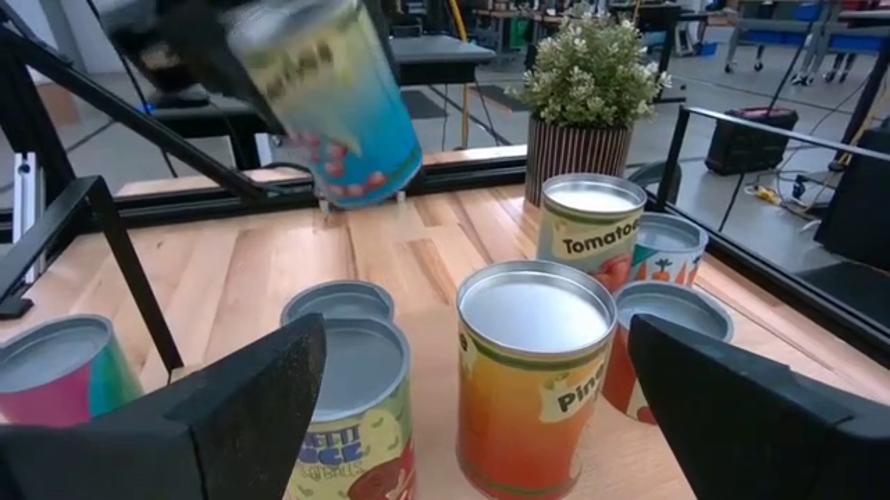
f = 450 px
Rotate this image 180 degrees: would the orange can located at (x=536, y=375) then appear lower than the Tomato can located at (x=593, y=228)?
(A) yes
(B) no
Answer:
(B)
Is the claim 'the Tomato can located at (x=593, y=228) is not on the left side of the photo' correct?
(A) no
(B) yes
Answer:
(B)
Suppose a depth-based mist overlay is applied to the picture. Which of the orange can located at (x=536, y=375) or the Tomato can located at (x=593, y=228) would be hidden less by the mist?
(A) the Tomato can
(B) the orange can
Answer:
(B)
